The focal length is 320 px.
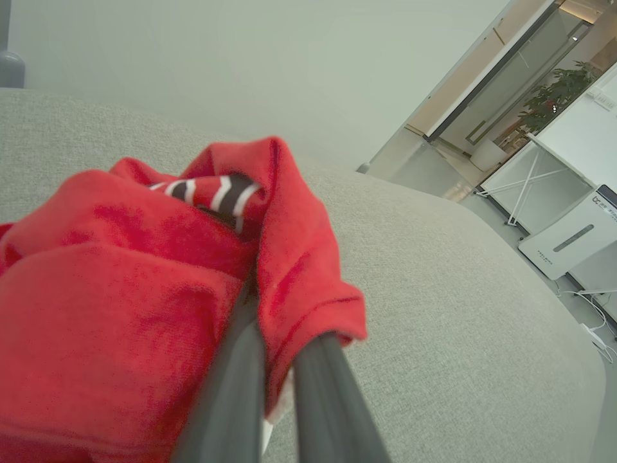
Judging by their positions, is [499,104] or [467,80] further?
[499,104]

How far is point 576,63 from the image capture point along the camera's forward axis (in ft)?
11.858

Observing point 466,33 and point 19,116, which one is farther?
point 466,33

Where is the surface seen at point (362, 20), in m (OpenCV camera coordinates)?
(0.110, -0.434, 0.655)

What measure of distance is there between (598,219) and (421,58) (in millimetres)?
2444

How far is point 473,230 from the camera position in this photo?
2.219 ft

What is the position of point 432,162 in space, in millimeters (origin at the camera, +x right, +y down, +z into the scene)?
(1194, -674, 3241)

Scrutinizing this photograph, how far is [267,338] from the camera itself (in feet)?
0.244

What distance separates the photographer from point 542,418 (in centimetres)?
33.2

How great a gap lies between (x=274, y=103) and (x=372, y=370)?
0.631 meters

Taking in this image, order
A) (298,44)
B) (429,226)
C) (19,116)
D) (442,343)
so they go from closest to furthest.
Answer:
(19,116)
(442,343)
(429,226)
(298,44)

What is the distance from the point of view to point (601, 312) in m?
2.736

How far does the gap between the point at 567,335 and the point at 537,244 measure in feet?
8.267

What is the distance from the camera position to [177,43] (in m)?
0.515

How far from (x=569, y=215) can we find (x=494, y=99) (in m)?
1.855

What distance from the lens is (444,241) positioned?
1.619 feet

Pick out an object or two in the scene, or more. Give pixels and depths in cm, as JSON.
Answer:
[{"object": "seat", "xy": [434, 270], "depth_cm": 39.5}]

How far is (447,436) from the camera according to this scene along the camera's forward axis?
22.8cm
